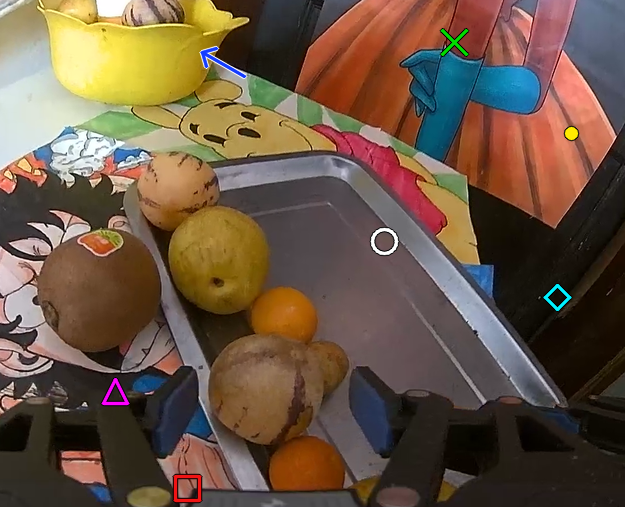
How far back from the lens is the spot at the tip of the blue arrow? 36.1 centimeters
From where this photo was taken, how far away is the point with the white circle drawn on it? 31.8 centimeters
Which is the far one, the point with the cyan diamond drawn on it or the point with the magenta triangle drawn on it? The point with the cyan diamond drawn on it
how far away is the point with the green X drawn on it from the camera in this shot 63.3 centimeters
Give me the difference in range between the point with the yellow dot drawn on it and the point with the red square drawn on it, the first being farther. 52.2 centimeters
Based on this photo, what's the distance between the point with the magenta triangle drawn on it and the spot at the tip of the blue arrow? 31.7 centimeters
